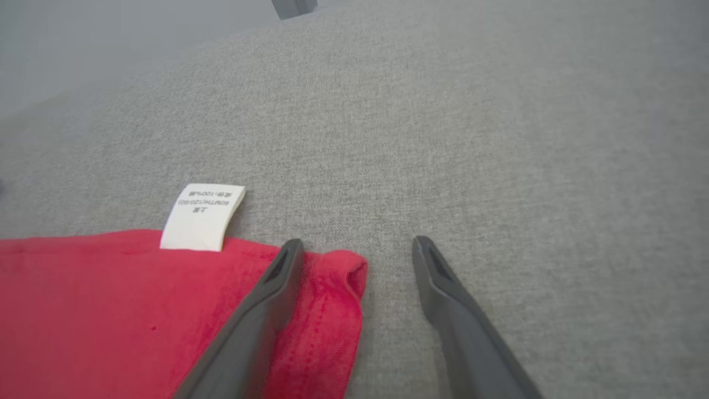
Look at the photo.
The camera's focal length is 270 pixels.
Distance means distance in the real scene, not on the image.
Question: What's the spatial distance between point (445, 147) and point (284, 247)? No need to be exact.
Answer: Straight-line distance, point (445, 147) to point (284, 247): 0.07 meters.

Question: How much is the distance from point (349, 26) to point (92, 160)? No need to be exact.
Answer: The distance separating point (349, 26) and point (92, 160) is roughly 0.19 meters.

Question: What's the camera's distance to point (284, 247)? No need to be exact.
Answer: Seen from the camera, point (284, 247) lies at a depth of 0.09 meters.

